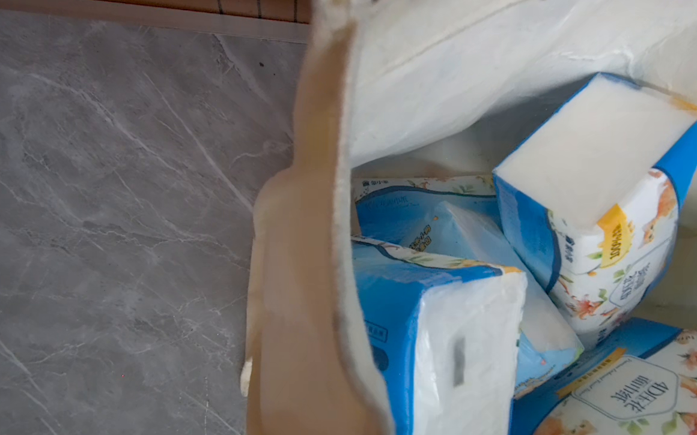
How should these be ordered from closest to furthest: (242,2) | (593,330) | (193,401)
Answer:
(593,330), (193,401), (242,2)

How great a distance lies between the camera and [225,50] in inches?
15.56

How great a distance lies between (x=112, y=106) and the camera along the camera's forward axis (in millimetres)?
369

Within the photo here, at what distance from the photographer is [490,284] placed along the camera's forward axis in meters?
0.14

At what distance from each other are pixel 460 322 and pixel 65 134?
1.203 feet

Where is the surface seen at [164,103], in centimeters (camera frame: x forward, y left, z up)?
(37.5, 16.1, 9.4)

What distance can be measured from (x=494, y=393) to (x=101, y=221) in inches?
12.92

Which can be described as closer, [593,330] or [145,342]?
[593,330]

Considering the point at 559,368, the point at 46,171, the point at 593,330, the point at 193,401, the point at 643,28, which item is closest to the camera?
the point at 643,28

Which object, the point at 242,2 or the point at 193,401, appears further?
the point at 242,2

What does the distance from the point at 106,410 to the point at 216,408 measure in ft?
0.26

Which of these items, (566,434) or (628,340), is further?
(628,340)

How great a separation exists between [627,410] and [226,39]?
1.352ft

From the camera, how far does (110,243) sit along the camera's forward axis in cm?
34.1

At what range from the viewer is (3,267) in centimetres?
32.7

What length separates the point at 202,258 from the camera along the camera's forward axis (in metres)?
0.35

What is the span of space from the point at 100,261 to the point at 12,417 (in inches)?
4.59

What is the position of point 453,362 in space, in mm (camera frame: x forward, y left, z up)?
(134, -37, -47)

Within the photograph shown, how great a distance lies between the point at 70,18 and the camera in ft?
1.26

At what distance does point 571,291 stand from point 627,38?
0.12 metres

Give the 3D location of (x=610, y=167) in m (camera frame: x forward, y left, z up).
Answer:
(0.188, -0.127, 0.022)

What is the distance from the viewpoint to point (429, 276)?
132 millimetres

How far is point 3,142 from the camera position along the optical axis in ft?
1.15
